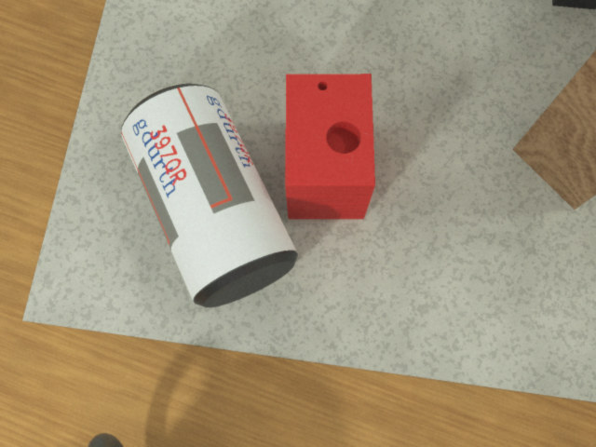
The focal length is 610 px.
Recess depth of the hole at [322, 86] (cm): 0.6
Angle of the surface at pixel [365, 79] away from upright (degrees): 89
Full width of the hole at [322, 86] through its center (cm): 0.6
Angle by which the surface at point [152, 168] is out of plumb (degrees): 47
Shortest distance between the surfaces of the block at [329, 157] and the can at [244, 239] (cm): 0.8
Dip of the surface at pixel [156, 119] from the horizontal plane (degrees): 15
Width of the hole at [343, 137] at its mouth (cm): 2.0
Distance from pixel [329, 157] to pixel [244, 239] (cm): 6.6
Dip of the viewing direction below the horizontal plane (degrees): 74
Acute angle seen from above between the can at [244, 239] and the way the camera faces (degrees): 24
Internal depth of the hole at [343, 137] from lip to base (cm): 1.2
